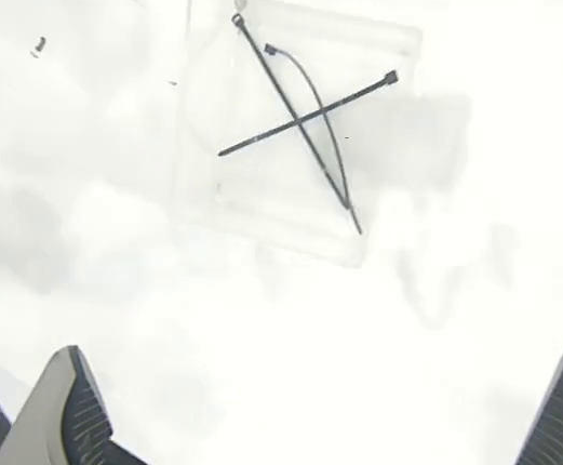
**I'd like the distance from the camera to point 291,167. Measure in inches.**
Roughly 9.6 inches

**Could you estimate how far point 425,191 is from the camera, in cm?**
Roughly 22.6 centimetres

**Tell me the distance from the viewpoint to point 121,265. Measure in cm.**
Roughly 29.1 centimetres

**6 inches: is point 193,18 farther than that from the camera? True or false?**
True

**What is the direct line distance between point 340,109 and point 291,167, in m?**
Roughly 0.036 metres

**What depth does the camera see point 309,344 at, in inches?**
Roughly 10.3 inches

